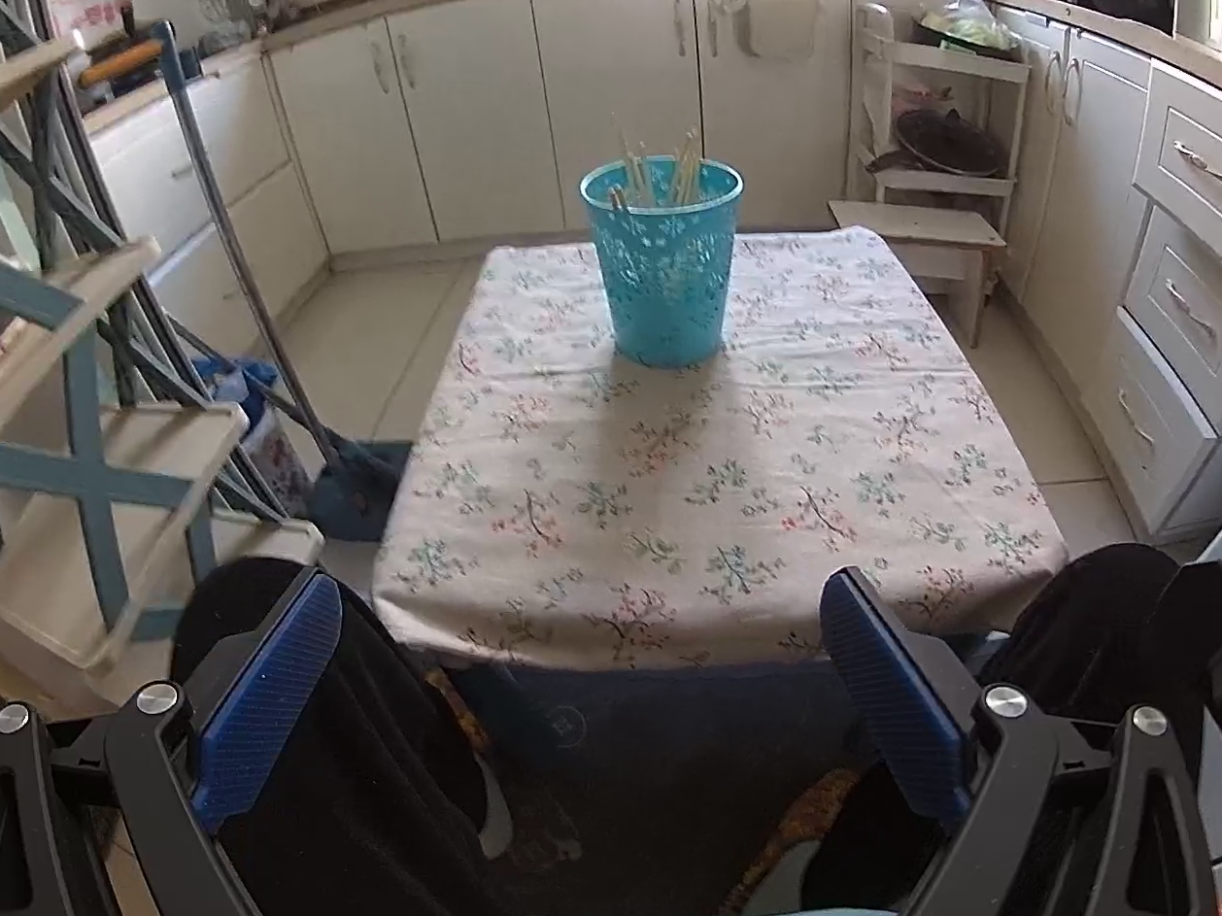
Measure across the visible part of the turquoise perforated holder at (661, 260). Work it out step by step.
True span ≈ 11.0 cm
Edges: (598, 255), (729, 268)
Apparent span = √((729 - 598)² + (268 - 255)²) = 132 px
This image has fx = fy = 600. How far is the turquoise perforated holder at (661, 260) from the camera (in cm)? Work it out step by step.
Depth = focal length · true span / apparent span = 600 · 11.0 / 132 = 50.0 cm
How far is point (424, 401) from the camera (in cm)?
123.6
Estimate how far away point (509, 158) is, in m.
1.446
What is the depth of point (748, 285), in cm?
62.6
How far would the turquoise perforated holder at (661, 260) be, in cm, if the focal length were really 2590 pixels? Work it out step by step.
Depth = focal length · true span / apparent span = 2590 · 11.0 / 132 = 215.8 cm
